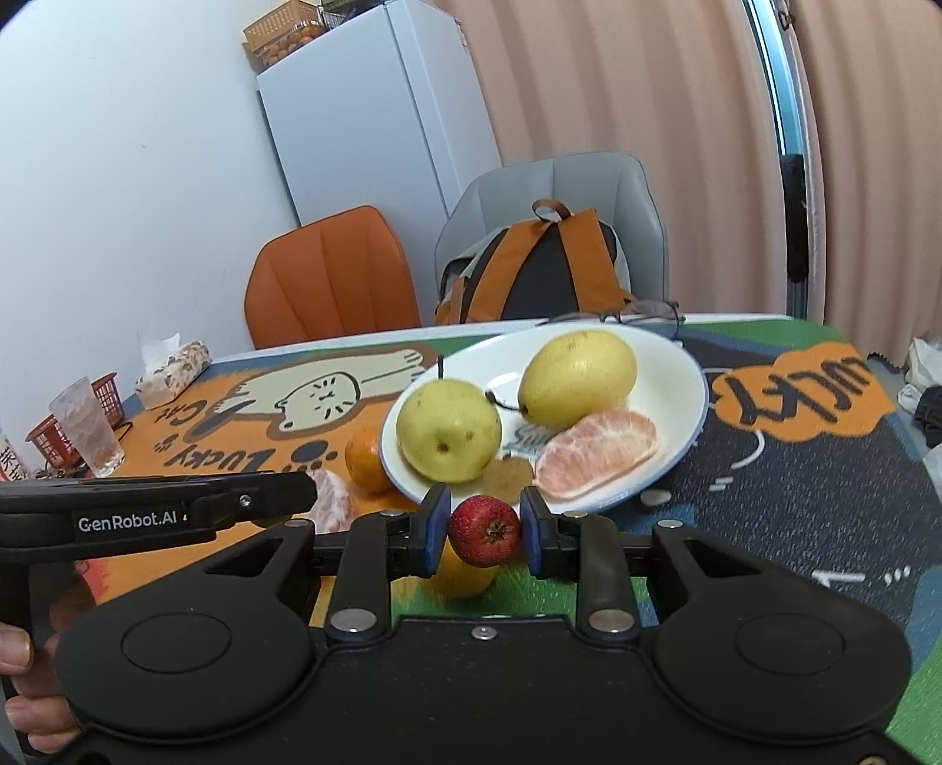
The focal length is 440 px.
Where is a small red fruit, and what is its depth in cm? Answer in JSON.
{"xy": [484, 530], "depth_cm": 12.1}
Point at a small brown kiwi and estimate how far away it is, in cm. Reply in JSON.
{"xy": [510, 474], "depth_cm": 23.5}
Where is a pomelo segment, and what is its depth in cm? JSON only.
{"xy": [333, 501], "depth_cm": 25.3}
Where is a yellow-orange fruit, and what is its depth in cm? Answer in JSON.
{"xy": [465, 577], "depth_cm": 19.1}
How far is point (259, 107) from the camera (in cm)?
101.9
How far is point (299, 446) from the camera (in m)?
0.369
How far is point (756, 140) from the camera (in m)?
1.014
